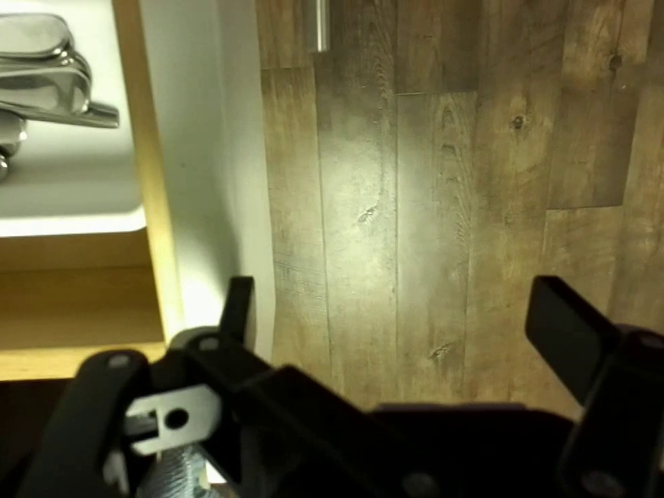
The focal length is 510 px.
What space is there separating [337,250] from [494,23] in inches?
19.69

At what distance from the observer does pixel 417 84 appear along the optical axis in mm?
938

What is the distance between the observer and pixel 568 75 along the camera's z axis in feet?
3.13

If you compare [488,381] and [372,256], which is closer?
[372,256]

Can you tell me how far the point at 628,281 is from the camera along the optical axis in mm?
1119

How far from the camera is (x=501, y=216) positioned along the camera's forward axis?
1044 millimetres

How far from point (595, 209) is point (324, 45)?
62.6 centimetres

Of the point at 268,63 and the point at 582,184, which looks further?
the point at 582,184

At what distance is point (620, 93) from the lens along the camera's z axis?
0.97 m

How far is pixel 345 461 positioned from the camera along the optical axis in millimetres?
74

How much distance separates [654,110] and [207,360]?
3.672ft

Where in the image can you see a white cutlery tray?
(3, 228)

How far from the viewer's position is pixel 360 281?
3.509 feet

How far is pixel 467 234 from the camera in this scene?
1.05 m

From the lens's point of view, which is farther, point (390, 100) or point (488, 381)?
point (488, 381)

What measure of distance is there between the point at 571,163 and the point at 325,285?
0.54 metres

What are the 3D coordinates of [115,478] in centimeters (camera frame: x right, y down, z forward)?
(-3.5, 3.7, 8.0)

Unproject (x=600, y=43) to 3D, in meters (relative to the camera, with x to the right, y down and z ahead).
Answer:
(0.477, -0.368, 0.941)
